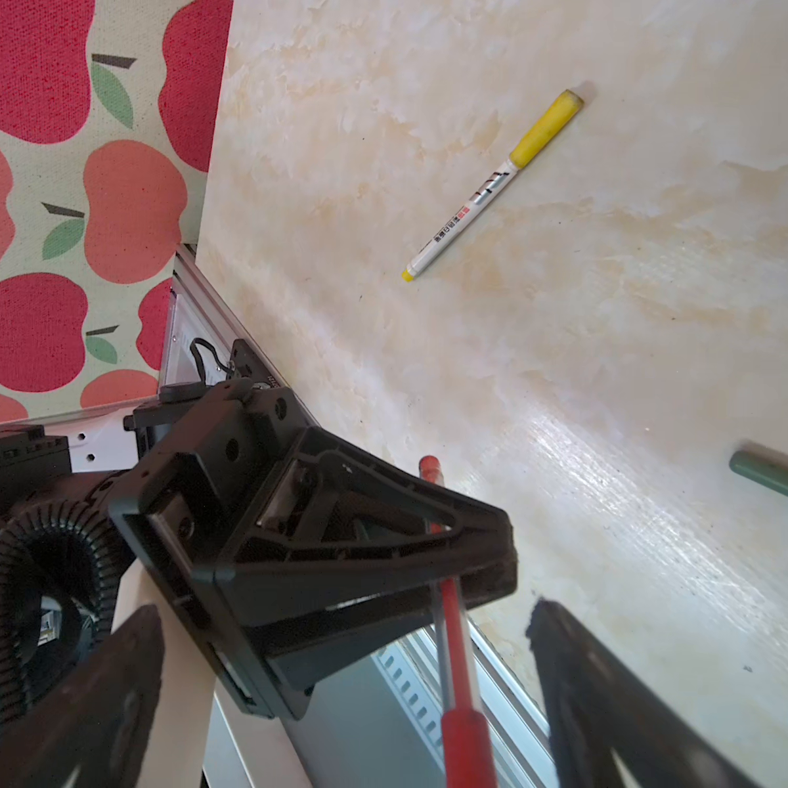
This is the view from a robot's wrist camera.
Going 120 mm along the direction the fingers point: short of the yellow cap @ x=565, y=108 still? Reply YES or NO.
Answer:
YES.
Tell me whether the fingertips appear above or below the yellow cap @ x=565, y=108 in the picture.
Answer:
Below.
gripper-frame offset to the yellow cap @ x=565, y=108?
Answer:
0.118 m right, then 0.101 m up, then 0.202 m forward.
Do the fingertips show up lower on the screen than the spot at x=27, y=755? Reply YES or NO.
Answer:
NO.
